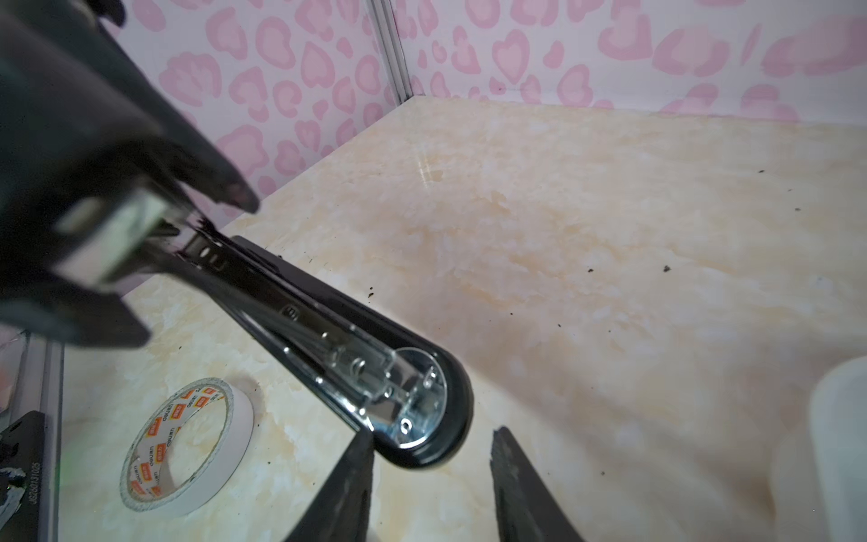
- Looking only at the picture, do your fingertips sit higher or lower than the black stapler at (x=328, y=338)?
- Lower.
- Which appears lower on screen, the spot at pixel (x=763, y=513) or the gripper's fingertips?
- The spot at pixel (x=763, y=513).
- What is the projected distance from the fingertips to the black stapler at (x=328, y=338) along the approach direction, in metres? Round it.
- 0.02 m.
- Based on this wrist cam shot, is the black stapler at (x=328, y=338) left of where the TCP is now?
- Yes.
